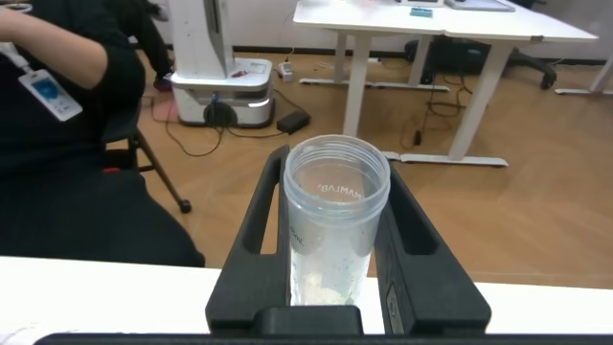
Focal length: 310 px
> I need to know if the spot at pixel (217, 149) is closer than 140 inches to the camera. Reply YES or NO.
YES
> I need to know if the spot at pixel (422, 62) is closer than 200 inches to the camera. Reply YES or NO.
YES
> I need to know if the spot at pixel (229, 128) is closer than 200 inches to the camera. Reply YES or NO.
YES
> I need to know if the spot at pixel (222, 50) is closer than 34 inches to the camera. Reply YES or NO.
NO
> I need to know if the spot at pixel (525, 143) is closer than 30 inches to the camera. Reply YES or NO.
NO
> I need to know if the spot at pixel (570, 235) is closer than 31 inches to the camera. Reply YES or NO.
NO
